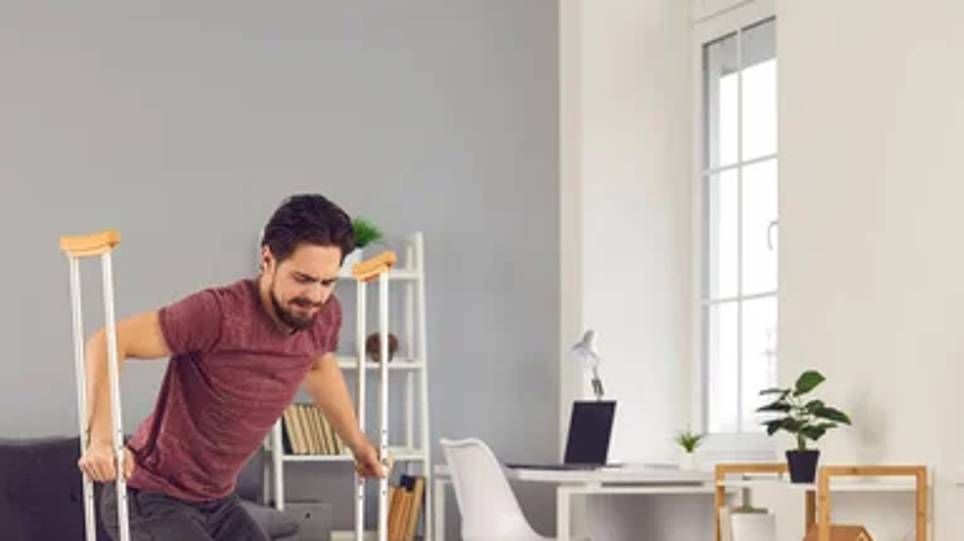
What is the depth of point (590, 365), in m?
7.668
